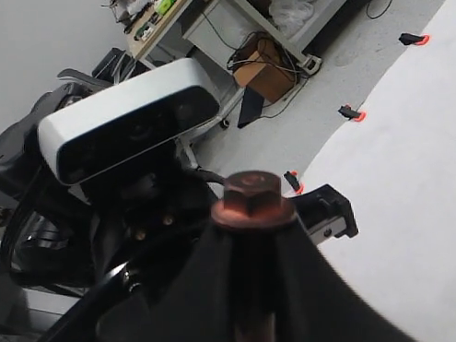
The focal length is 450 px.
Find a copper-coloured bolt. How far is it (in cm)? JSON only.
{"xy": [253, 203], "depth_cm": 9.8}
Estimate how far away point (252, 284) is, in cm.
10.1
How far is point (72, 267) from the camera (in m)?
0.251
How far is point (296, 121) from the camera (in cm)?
219.1
